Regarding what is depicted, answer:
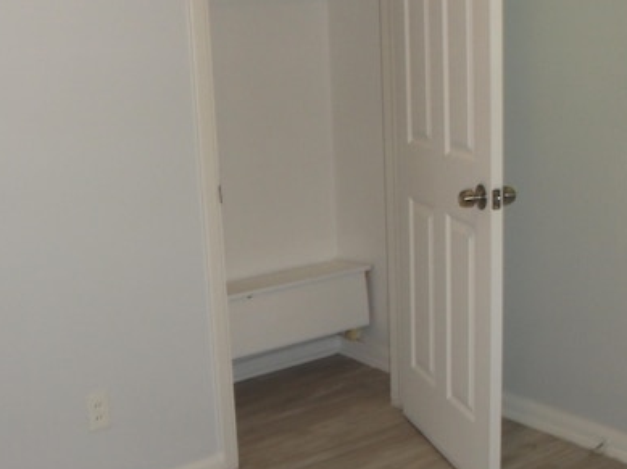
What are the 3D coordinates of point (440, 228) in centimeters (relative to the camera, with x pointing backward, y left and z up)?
(-322, -40, 2)

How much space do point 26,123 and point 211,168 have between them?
1.94ft

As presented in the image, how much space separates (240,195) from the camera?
4079mm

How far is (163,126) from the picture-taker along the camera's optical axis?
3.07 m

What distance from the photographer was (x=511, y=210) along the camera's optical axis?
11.6ft

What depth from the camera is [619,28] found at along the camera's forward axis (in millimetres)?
3085

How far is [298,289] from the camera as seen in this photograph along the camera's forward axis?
4.06 metres

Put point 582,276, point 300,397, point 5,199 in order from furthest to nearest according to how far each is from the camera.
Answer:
point 300,397 → point 582,276 → point 5,199

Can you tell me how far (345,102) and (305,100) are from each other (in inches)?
6.4

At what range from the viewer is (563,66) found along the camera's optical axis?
10.8ft

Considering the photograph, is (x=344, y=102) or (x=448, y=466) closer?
(x=448, y=466)

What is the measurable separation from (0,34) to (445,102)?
4.21 ft

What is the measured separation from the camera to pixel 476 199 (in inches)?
113

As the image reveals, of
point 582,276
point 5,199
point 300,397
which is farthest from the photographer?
point 300,397

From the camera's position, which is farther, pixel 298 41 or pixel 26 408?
pixel 298 41

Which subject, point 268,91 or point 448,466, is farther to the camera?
point 268,91

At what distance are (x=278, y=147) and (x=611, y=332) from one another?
5.07 feet

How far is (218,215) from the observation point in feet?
10.5

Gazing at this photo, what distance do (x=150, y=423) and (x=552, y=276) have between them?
1.40 metres

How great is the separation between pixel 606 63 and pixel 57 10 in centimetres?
162

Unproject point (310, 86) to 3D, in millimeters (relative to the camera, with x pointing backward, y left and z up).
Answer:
(-4183, 13, 599)

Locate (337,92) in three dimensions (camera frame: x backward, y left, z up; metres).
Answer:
(-4.20, -0.10, 0.57)

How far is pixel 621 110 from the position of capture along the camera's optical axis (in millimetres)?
3122
